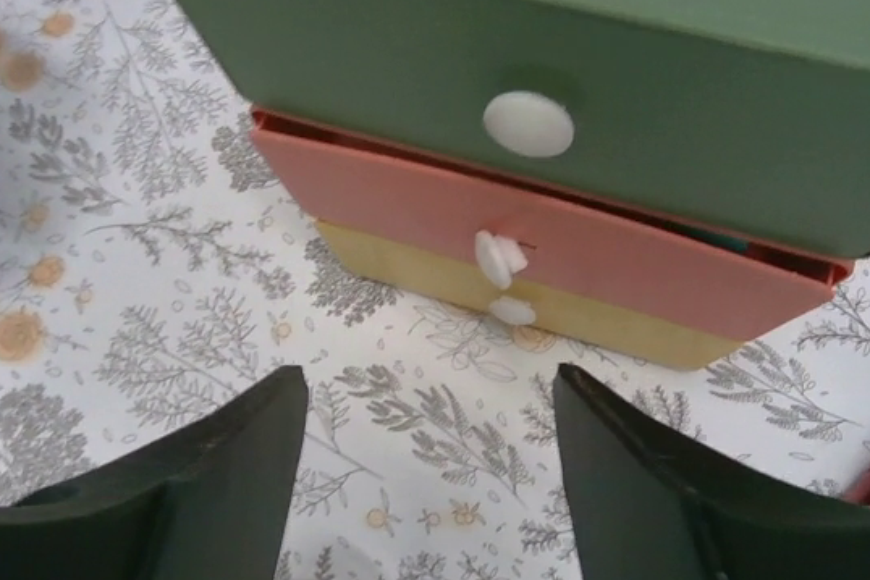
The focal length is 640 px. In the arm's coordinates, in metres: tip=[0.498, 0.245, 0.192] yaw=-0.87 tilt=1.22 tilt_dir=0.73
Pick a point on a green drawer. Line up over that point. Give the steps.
Green drawer: at (746, 62)
Spot straight below the gripper: (461, 456)
Gap right in the image ~ 0.063 m
Gap up in the image ~ 0.049 m
Image right, in the arm's axes = (cos(yaw), sin(yaw)) = (cos(-0.87), sin(-0.87)) = (0.645, -0.764)
Image up, in the arm's axes = (-sin(yaw), cos(yaw)) = (0.764, 0.645)
Move = gap right * image right + gap up * image up = 0.063 * (0.645, -0.764) + 0.049 * (0.764, 0.645) = (0.078, -0.017) m
New position = tip + move = (0.498, 0.245) + (0.078, -0.017) = (0.576, 0.228) m
Length of the move = sqrt(0.078**2 + (-0.017)**2) = 0.080 m
Lined up already (within 0.02 m)? 0.080 >= 0.02, so no
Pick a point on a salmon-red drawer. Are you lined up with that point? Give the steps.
Salmon-red drawer: at (414, 199)
Spot straight below the gripper: (461, 456)
Gap right in the image ~ -0.009 m
Gap up in the image ~ 0.072 m
Image right, in the arm's axes = (cos(yaw), sin(yaw)) = (cos(-0.87), sin(-0.87)) = (0.645, -0.764)
Image up, in the arm's axes = (-sin(yaw), cos(yaw)) = (0.764, 0.645)
Move = gap right * image right + gap up * image up = -0.009 * (0.645, -0.764) + 0.072 * (0.764, 0.645) = (0.049, 0.053) m
New position = tip + move = (0.498, 0.245) + (0.049, 0.053) = (0.547, 0.298) m
Length of the move = sqrt(0.049**2 + 0.053**2) = 0.072 m
Lined up (within 0.02 m)? 0.072 >= 0.02, so no
